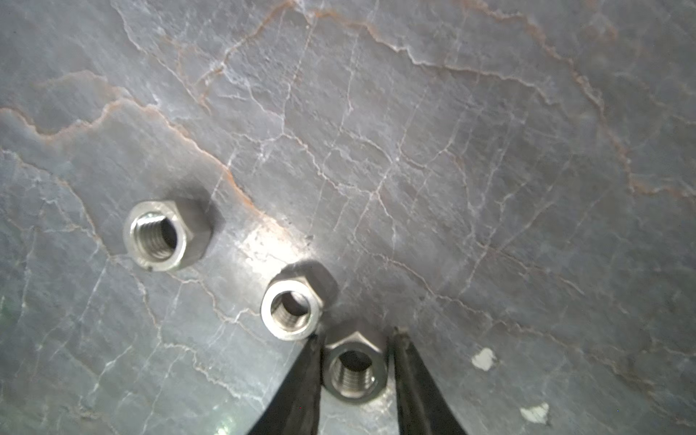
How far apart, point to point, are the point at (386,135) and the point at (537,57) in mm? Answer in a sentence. A string stretched from the point at (386,135) to the point at (537,57) would measure 56 millimeters.
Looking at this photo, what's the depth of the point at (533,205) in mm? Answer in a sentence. The distance between the lens and the point at (533,205) is 87 millimeters.
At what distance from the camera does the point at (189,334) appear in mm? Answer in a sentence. Along the camera's viewing axis, the point at (189,334) is 100 millimeters out.
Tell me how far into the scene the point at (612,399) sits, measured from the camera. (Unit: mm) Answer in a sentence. The distance between the camera and the point at (612,399) comes out to 92 millimeters.
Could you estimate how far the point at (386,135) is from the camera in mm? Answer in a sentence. The distance between the camera and the point at (386,135) comes out to 88 millimeters.
